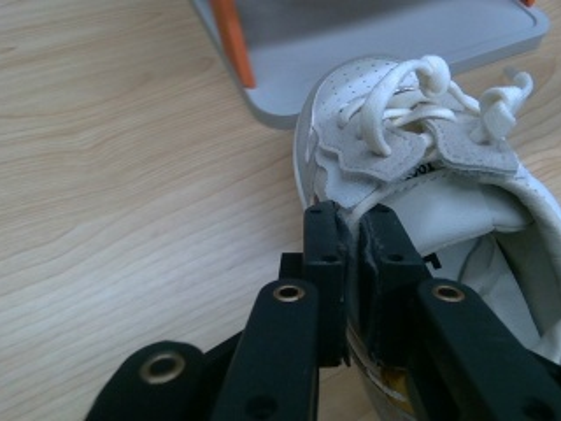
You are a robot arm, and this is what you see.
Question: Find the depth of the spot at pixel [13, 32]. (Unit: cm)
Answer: 27.4 cm

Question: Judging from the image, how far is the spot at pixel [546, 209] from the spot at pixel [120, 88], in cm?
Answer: 24.4 cm

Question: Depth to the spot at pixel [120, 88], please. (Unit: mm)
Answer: 250 mm

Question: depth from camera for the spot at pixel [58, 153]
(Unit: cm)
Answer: 22.5 cm

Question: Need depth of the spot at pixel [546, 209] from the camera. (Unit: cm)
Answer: 10.0 cm

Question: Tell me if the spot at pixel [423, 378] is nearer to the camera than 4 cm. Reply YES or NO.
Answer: NO

